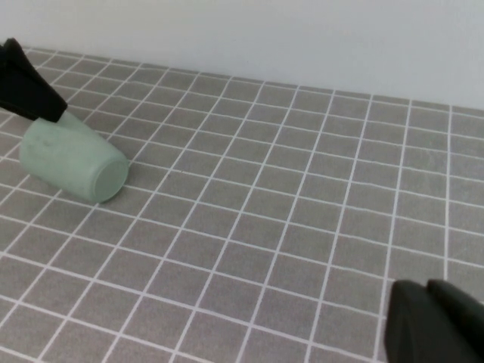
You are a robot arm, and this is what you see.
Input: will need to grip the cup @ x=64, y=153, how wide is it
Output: 6.9 centimetres.
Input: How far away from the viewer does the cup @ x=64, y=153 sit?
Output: 45.5 centimetres.
